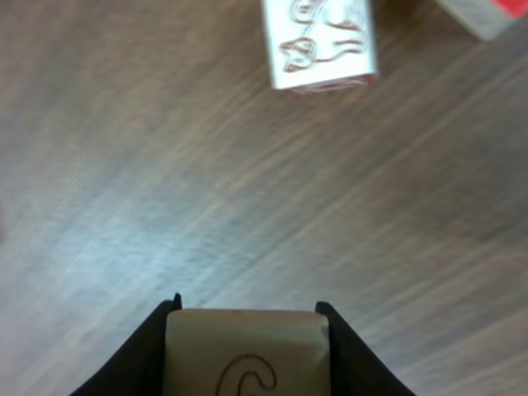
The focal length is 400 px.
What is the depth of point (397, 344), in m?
0.15
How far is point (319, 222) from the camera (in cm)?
15.5
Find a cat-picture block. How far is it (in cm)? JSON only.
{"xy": [317, 12], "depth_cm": 11.5}
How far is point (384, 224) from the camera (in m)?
0.15
